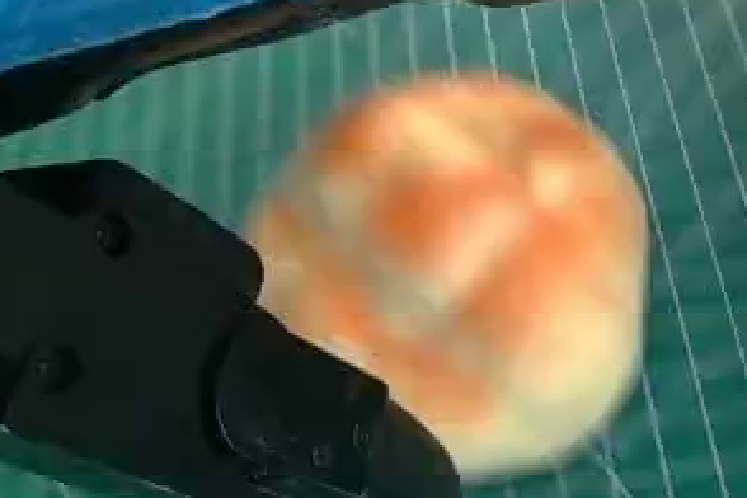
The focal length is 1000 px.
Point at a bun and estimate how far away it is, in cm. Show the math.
Pixel: (453, 260)
Edges: (324, 125), (630, 388)
Size in pixels = sqrt((630 - 324)**2 + (388 - 125)**2) = 403 px
Physical size ~ 7.0 cm
Distance = focal length * physical size / size in pixels = 1000 * 7.0 / 403 = 17.4 cm
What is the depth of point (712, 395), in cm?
19.2
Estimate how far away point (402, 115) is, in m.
0.17
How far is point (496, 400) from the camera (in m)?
0.16
